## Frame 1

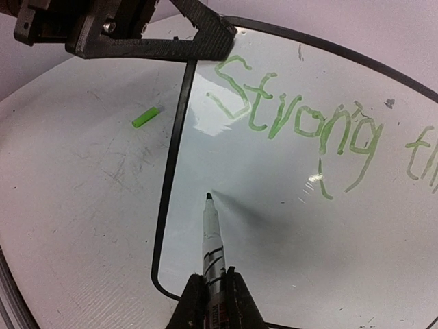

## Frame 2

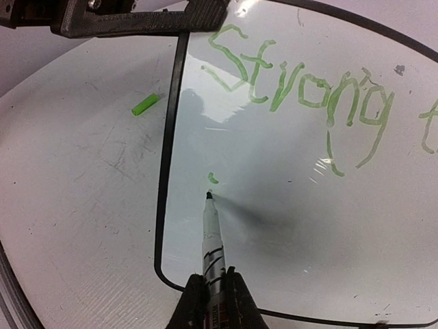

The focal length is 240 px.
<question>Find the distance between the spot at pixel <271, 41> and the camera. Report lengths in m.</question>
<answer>Roughly 0.104 m.</answer>
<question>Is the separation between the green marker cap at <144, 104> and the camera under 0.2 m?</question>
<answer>Nope</answer>
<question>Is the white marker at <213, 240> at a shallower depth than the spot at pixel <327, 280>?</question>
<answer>Yep</answer>
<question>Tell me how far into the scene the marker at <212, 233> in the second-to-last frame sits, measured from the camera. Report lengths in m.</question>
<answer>Close to 0.108 m.</answer>
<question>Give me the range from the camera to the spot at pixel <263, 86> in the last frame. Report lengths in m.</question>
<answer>Close to 0.113 m.</answer>
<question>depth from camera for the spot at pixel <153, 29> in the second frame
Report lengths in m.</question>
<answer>0.099 m.</answer>
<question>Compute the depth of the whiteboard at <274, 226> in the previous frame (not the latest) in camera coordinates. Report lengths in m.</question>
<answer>0.144 m from the camera.</answer>
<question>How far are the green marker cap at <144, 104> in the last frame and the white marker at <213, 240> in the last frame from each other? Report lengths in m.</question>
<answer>0.266 m or so.</answer>
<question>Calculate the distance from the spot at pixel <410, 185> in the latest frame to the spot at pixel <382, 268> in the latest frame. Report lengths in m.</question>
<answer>Around 0.066 m.</answer>
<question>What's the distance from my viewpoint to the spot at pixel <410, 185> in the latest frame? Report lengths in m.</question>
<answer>Maybe 0.108 m.</answer>
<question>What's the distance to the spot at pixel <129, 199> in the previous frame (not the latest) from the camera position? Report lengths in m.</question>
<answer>About 0.258 m from the camera.</answer>
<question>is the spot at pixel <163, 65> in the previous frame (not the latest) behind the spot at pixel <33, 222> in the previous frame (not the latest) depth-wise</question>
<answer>Yep</answer>
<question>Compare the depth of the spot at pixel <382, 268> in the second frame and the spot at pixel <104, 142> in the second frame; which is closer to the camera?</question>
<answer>The spot at pixel <382, 268> in the second frame is closer to the camera.</answer>
